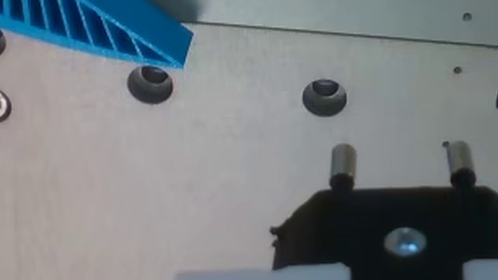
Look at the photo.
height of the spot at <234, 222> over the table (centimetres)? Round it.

0 cm

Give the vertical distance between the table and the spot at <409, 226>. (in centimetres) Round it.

24 cm

